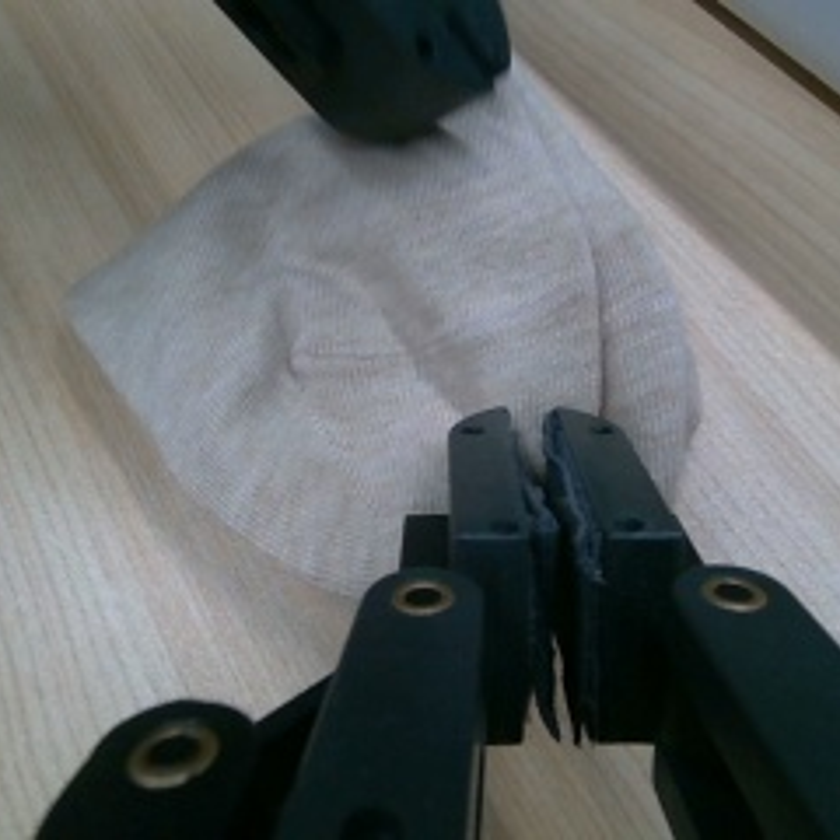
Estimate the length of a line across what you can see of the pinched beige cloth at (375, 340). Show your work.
True span ≈ 7.8 cm
Endpoints: (138, 415), (652, 253)
Span in the image = √((652 − 138)² + (415 − 253)²) = 539 px
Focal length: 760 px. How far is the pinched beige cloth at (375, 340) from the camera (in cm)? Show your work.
Depth = focal length × true span / span in the image = 760 × 7.8 / 539 = 11.0 cm
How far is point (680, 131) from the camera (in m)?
0.161
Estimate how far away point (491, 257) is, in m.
0.103
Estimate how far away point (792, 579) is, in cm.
11.8
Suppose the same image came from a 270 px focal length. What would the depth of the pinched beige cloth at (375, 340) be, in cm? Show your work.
Depth = focal length × true span / span in the image = 270 × 7.8 / 539 = 3.9 cm
